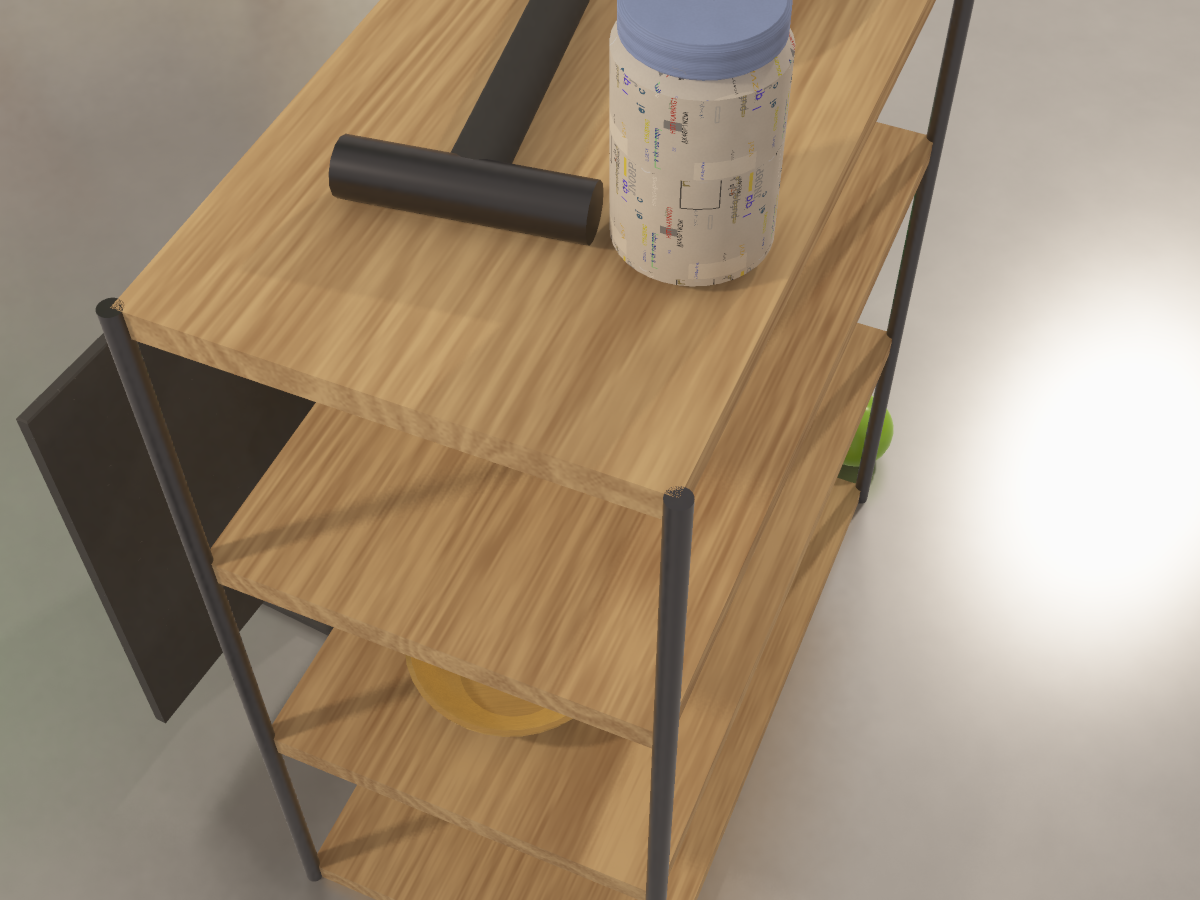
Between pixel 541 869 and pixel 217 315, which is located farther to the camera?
pixel 541 869

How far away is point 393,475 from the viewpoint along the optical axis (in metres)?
0.775

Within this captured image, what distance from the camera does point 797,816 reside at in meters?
1.051

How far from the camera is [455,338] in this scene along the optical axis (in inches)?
23.44

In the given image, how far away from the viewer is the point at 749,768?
3.507 feet

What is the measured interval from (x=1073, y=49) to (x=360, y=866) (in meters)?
1.111

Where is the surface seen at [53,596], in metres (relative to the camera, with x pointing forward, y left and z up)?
(1.169, 0.417, -0.112)

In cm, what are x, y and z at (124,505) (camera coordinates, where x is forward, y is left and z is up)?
(87.8, 27.3, -3.2)

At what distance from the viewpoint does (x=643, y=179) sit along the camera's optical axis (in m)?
0.571

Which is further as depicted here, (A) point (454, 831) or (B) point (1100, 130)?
(B) point (1100, 130)

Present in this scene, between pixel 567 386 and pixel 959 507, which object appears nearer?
pixel 567 386

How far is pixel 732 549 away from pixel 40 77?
1129 millimetres

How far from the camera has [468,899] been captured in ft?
3.277

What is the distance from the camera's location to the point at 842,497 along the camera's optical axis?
1.204 metres

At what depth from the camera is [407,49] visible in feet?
2.334

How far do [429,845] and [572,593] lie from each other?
0.366m

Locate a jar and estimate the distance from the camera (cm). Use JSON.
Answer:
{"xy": [697, 134], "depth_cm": 54.5}

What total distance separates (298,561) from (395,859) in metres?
0.350
